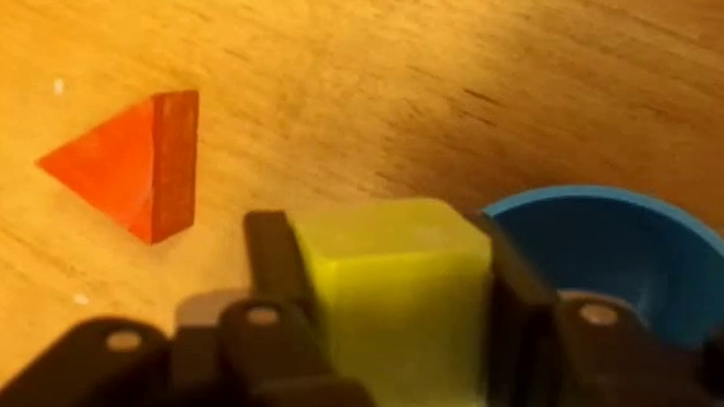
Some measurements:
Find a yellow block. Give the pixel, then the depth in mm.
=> (x=403, y=316), 150 mm
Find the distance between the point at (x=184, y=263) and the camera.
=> About 318 mm
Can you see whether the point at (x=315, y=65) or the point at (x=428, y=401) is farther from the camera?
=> The point at (x=315, y=65)
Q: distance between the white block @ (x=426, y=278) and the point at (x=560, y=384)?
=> Not visible
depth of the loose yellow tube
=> Not in frame
